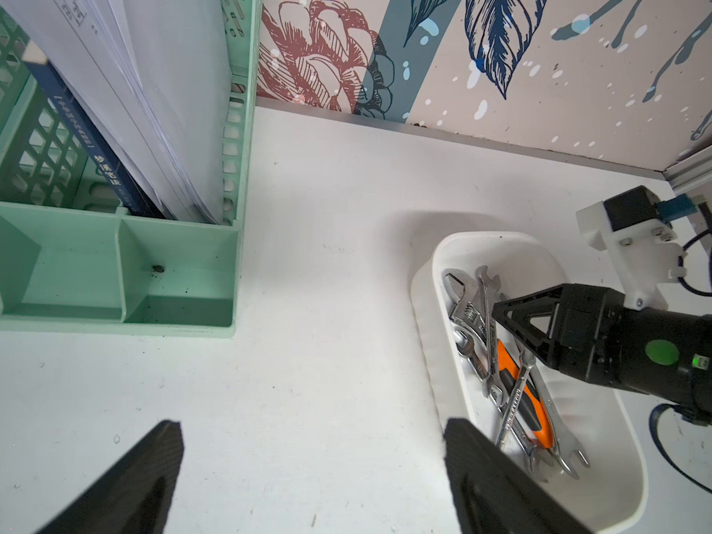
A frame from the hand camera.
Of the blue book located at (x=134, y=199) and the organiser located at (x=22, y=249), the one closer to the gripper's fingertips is the blue book.
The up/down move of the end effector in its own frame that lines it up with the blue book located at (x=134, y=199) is 0.028 m up.
